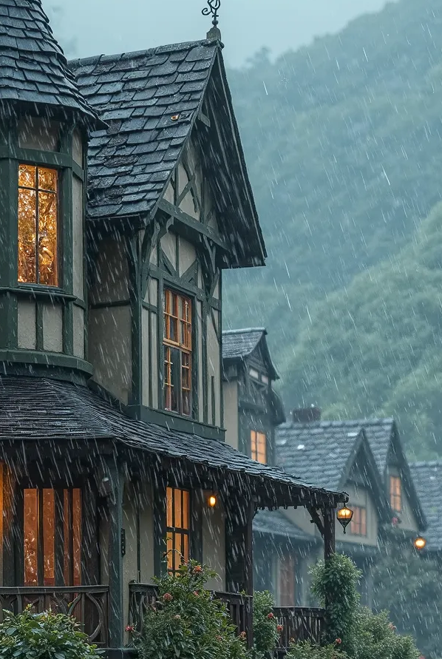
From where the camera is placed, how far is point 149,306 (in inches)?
878

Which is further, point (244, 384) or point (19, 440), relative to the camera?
point (244, 384)

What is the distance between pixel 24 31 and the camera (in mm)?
21443

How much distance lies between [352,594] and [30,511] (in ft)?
28.2

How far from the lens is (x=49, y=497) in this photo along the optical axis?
67.0 ft

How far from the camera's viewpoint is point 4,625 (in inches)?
664

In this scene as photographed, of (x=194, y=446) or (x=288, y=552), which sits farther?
(x=288, y=552)

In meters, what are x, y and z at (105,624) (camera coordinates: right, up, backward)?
(-1.38, -3.51, -18.81)

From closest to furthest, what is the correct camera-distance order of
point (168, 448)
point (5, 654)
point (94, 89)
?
point (5, 654)
point (168, 448)
point (94, 89)

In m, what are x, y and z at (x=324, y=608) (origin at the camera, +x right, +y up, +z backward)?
(1.75, -4.70, -26.80)

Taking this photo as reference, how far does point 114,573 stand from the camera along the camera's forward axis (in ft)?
60.6

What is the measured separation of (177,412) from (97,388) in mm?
1906

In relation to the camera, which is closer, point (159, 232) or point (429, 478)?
point (159, 232)

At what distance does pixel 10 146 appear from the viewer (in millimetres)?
20606

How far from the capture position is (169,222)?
74.6 ft

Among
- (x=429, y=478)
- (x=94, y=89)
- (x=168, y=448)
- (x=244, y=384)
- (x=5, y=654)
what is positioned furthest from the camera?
(x=429, y=478)

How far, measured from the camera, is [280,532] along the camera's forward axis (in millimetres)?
45953

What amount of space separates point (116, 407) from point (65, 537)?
2086mm

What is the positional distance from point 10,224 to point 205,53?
17.6ft

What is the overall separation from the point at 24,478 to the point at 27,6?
6.53m

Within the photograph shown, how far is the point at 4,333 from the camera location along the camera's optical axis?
20.3 meters

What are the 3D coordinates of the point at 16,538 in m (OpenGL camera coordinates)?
(-2.61, -2.66, -20.13)

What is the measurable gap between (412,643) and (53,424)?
43.7 ft
